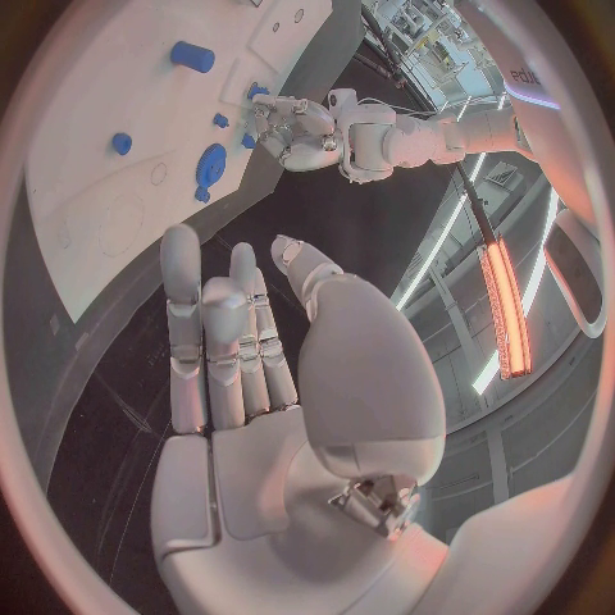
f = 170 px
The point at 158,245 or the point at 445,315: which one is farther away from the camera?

Of the point at 158,245 and the point at 445,315, the more remote from the camera is the point at 445,315.

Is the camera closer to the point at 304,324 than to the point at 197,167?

no

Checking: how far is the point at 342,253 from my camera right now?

The camera is separated from the point at 342,253 by 44.2 inches.

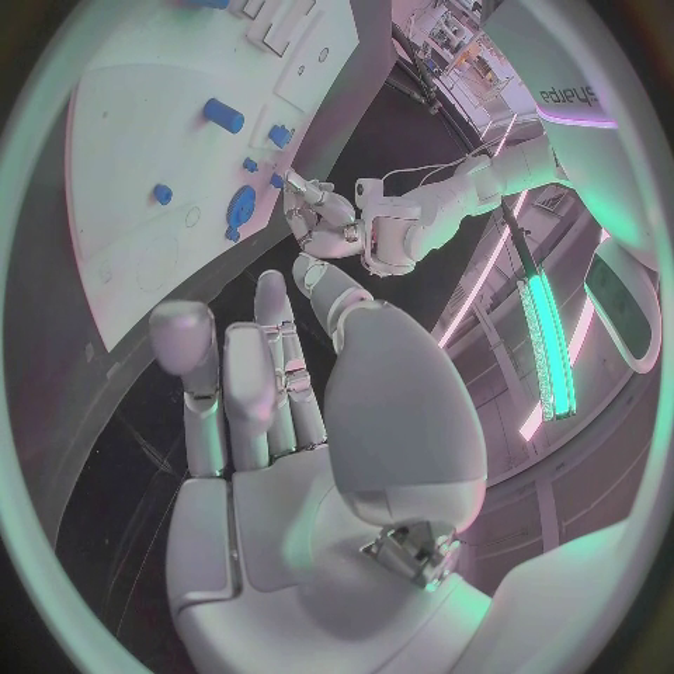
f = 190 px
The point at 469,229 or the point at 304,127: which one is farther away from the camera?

Of the point at 469,229 and the point at 304,127, the more remote from the camera is the point at 469,229.

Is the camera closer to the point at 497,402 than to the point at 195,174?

no

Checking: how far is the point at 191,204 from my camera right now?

The camera is separated from the point at 191,204 by 6.5 inches.

